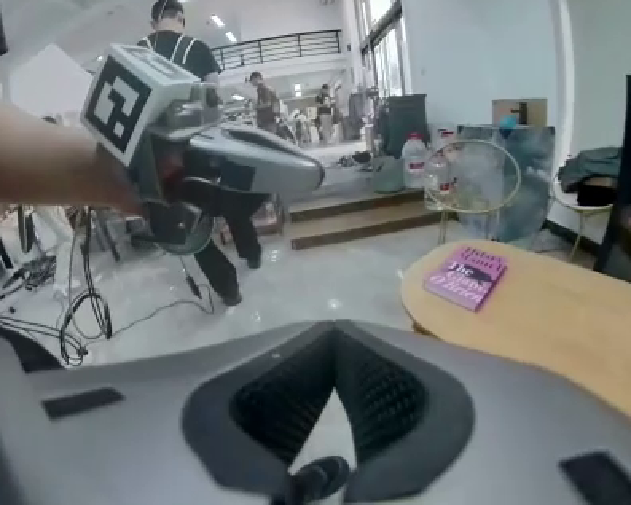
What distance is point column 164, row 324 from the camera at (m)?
1.394 metres
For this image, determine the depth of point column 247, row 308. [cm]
145.3 centimetres
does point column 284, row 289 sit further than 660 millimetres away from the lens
Yep
